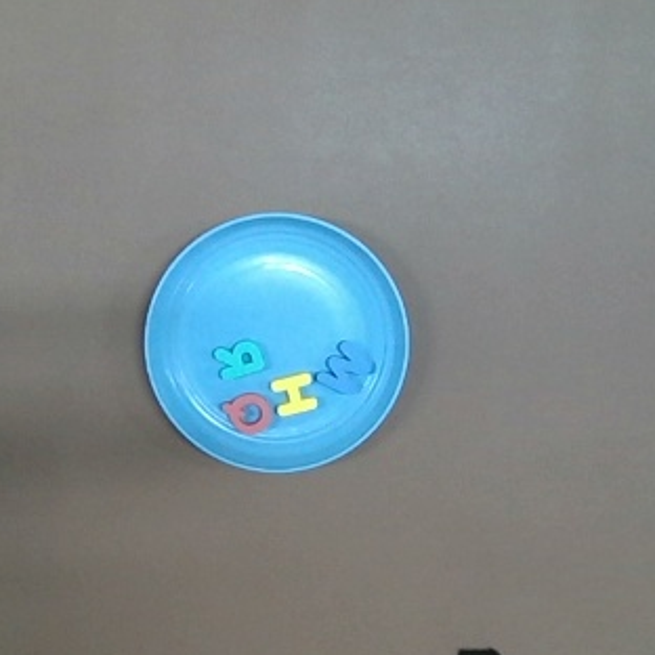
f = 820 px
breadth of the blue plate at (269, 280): 200 mm
